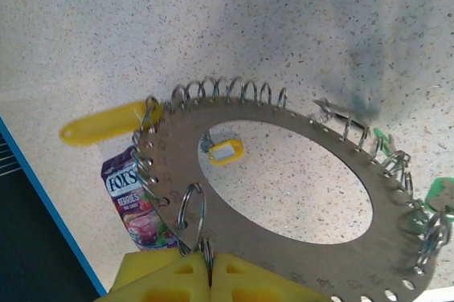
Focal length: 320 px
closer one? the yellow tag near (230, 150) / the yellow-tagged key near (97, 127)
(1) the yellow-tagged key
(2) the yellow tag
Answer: (1) the yellow-tagged key
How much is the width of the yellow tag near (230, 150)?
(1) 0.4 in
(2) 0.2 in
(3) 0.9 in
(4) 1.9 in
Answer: (3) 0.9 in
